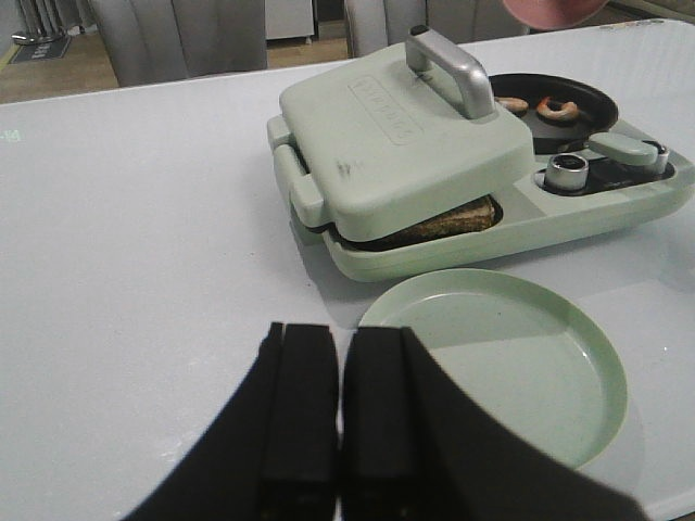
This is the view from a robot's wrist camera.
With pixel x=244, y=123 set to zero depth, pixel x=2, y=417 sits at -0.366 m.
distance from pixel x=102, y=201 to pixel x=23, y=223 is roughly 0.079 m
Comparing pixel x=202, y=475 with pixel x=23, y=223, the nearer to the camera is pixel x=202, y=475.
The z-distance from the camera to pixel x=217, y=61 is 1.693 m.
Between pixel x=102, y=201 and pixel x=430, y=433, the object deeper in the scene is pixel x=102, y=201.
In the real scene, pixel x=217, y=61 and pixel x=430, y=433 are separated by 1.771 m, point to point.
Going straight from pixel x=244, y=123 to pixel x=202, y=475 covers 0.705 m.
